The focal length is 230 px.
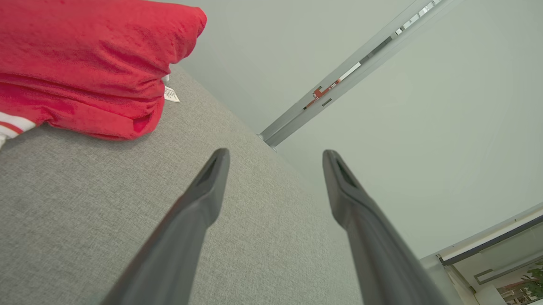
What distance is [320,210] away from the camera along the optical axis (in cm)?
47.8

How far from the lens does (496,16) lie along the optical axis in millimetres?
585

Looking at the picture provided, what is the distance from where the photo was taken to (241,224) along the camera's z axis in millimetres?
279

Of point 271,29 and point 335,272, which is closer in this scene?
point 335,272

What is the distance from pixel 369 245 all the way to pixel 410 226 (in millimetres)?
1149

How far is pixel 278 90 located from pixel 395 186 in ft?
1.951

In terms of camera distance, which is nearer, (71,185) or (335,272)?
(71,185)

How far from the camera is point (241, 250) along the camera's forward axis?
0.839 feet

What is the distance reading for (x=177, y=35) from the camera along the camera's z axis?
219mm

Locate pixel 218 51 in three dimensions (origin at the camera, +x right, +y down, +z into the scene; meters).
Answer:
(-0.155, -0.296, 0.660)

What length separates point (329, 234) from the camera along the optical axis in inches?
17.15

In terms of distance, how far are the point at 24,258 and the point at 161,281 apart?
14.8cm

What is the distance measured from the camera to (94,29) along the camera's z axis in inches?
6.66

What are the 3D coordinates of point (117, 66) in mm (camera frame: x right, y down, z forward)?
(-130, -73, 187)

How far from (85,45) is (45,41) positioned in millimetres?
24

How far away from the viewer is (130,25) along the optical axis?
0.187m

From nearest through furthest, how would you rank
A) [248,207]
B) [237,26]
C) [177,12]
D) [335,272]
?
[177,12] < [248,207] < [335,272] < [237,26]

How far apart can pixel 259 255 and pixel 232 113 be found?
0.271m

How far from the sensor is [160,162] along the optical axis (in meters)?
0.243

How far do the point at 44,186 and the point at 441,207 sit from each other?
118.8cm

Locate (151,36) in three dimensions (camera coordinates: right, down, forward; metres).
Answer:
(-0.108, -0.105, 0.200)

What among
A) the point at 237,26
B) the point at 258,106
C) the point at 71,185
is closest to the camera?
the point at 71,185

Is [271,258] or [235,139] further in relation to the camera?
[235,139]
